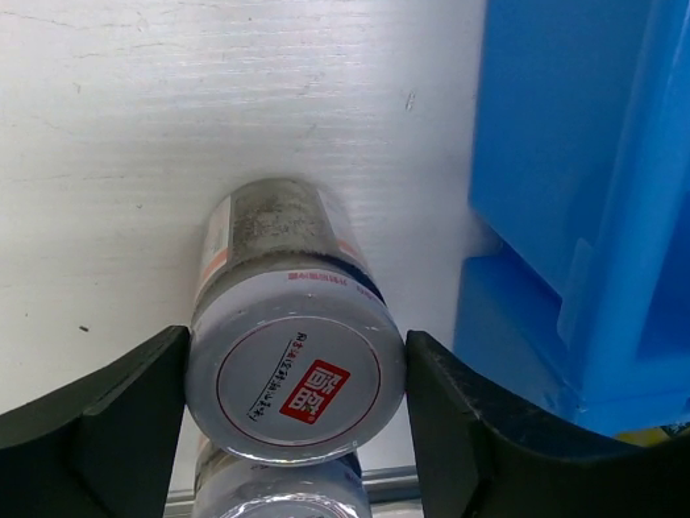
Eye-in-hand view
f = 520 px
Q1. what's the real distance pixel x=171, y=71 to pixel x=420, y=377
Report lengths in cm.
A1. 13.9 cm

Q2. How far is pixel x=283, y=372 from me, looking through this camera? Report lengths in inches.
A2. 5.3 in.

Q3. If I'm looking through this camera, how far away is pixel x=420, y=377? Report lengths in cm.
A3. I'd say 12.4 cm.

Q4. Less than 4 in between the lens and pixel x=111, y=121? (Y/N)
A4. N

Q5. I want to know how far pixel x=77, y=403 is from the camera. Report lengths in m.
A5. About 0.086 m from the camera.

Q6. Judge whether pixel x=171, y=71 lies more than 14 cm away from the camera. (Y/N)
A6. Y

